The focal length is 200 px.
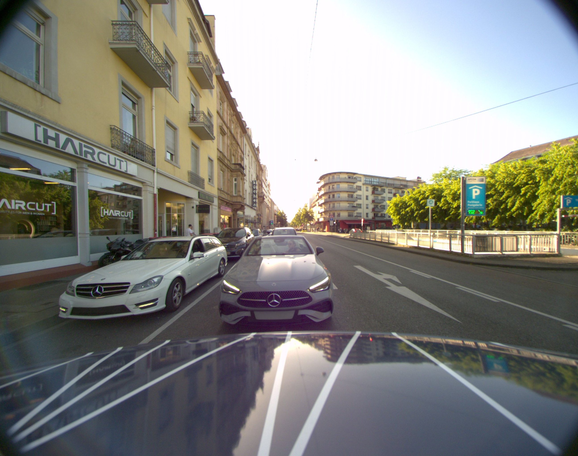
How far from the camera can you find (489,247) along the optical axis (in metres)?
9.55

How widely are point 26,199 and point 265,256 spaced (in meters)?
12.1

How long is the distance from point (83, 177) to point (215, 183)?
40.0 feet

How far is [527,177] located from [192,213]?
27252mm

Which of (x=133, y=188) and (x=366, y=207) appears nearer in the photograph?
(x=133, y=188)

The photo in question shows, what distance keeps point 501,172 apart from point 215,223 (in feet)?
88.3

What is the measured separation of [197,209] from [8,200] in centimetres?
800

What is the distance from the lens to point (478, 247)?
30.9ft

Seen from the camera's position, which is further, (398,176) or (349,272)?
(398,176)

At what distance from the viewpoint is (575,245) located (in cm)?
1386

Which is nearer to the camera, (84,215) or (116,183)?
(84,215)

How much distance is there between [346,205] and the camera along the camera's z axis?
61.2m

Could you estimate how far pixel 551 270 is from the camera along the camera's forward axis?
7.25 metres

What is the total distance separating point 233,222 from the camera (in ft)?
78.1

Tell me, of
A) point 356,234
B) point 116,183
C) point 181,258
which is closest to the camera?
point 181,258

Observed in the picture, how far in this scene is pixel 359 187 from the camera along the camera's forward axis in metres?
63.9

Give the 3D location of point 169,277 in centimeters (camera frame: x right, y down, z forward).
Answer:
(-234, 92, 392)

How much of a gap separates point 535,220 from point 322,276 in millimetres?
23599

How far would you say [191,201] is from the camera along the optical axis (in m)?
14.3

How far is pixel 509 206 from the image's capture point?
58.6ft

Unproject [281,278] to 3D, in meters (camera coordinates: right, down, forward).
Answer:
(-0.15, 0.76, 3.24)

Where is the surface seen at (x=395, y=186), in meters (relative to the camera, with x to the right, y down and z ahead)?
(35.90, -14.91, 69.05)

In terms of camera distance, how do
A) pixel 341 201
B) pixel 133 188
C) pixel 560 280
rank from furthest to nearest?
pixel 341 201 → pixel 133 188 → pixel 560 280
